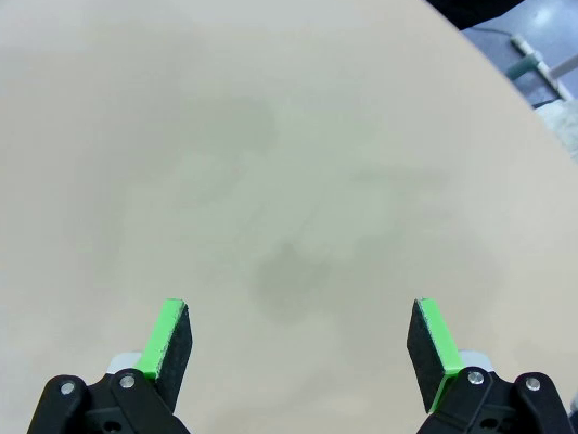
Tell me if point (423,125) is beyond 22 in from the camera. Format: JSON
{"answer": false}

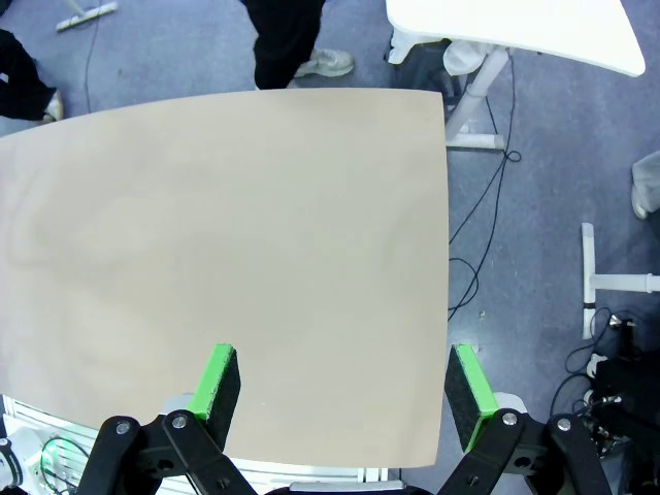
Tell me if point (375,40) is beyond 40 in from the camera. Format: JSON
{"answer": true}

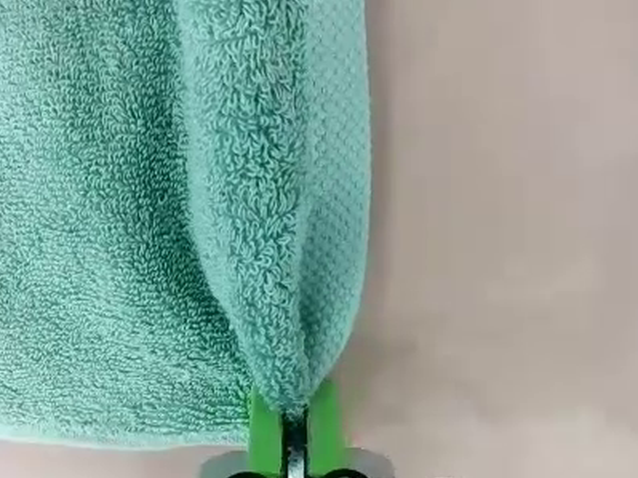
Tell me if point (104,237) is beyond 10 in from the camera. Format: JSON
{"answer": false}

